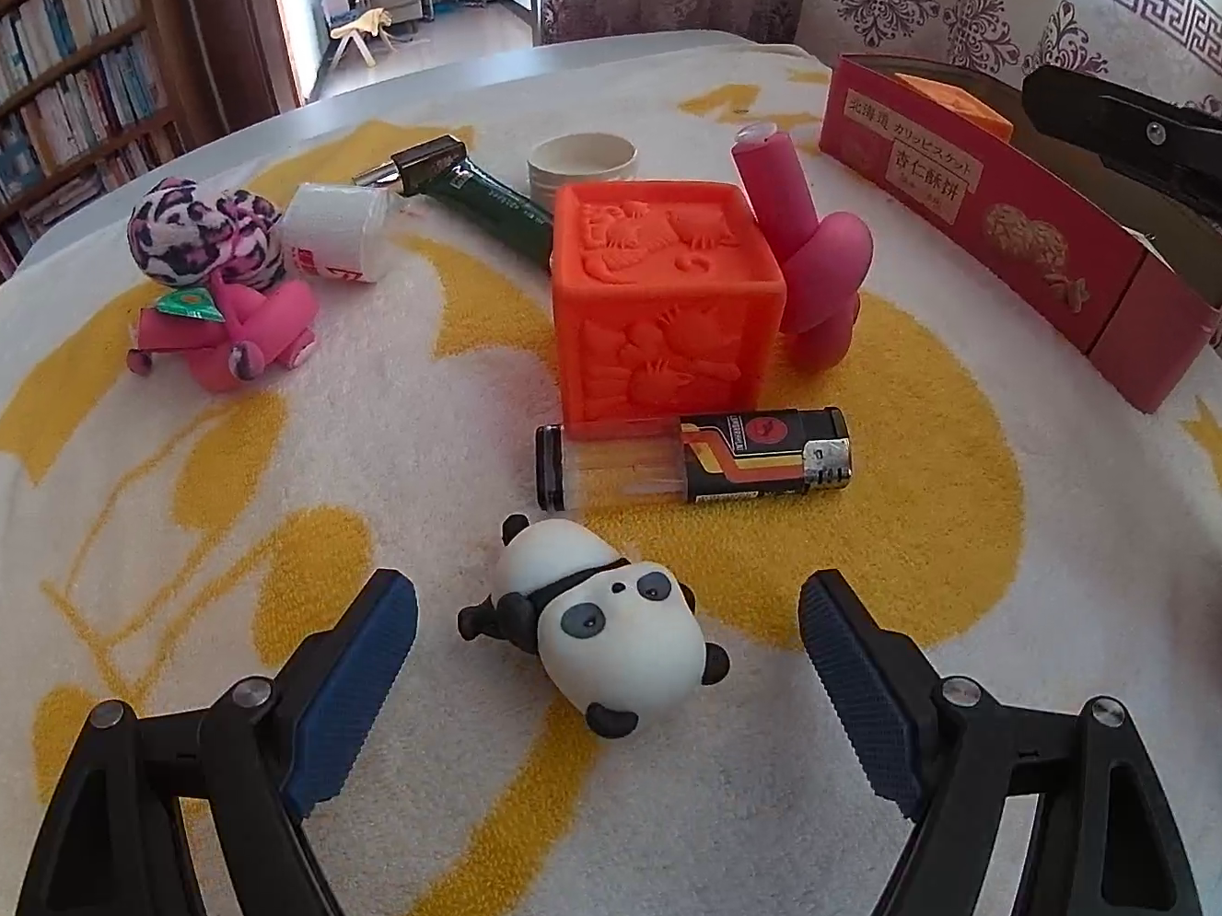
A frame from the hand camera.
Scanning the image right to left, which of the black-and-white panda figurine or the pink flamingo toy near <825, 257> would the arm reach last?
The black-and-white panda figurine.

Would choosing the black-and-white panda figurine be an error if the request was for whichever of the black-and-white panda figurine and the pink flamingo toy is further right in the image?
Yes.

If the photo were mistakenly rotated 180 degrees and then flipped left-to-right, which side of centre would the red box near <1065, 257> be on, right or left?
Right.

